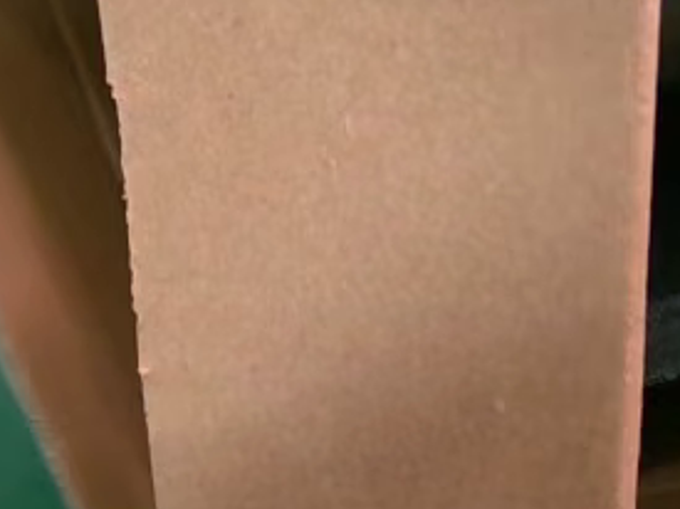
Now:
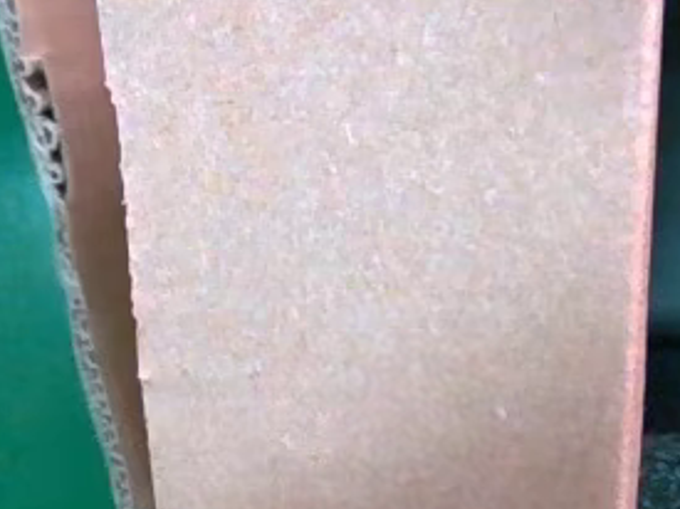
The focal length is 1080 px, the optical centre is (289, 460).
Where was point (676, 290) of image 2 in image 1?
hidden
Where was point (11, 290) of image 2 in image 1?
out of view
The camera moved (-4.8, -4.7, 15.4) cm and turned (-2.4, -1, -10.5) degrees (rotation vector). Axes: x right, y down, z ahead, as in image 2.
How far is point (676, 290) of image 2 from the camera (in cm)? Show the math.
Same point in image 1: hidden, so can't triangulate
Estimated depth ≈ 43.4 cm
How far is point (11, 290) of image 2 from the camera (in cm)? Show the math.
Same point in image 1: out of view, so can't triangulate
Estimated depth ≈ 136.6 cm
